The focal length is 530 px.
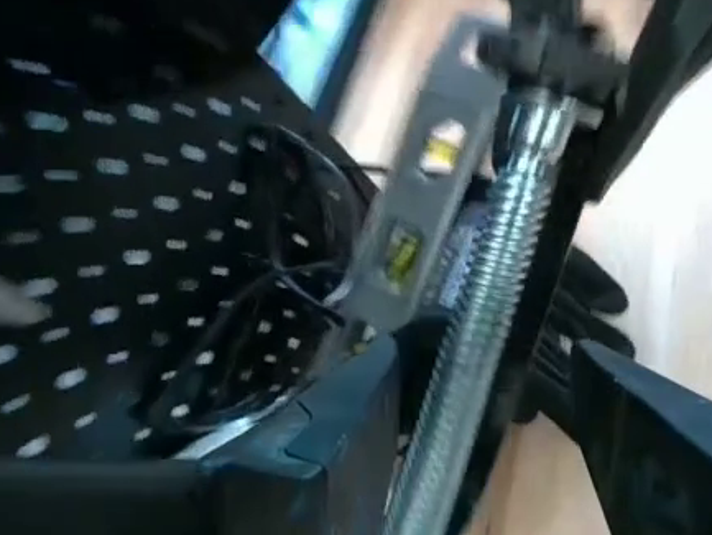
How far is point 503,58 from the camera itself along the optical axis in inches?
4.54

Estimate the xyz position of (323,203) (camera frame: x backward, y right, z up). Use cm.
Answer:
(-29.1, -1.7, 3.4)

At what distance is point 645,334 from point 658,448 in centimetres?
22.1

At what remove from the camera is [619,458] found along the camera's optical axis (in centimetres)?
7.8

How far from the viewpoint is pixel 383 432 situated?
0.089 metres

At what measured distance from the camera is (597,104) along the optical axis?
11.6 cm

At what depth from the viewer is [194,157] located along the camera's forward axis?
0.827 feet

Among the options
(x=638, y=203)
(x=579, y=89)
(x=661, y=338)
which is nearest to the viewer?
(x=579, y=89)

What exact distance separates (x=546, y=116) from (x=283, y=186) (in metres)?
0.192

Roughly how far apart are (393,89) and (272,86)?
7.95 inches

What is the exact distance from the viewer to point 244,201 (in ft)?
0.896

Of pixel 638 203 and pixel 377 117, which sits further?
pixel 377 117

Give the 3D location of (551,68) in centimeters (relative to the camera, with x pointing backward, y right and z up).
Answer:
(-11.2, 4.3, 4.4)

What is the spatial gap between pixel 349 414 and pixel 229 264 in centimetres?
20.5

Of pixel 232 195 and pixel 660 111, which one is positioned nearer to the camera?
pixel 660 111

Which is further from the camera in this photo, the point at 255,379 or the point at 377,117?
the point at 377,117

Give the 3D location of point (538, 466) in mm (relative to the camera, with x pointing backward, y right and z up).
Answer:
(-258, 92, -101)

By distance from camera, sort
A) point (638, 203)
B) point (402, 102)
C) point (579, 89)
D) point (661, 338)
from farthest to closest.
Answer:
point (402, 102) > point (638, 203) > point (661, 338) > point (579, 89)

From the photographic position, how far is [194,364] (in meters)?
0.248

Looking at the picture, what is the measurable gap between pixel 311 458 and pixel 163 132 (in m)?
0.207

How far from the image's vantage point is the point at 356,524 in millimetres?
74

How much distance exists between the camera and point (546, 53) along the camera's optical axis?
0.367 ft

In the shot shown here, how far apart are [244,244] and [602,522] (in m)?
0.216
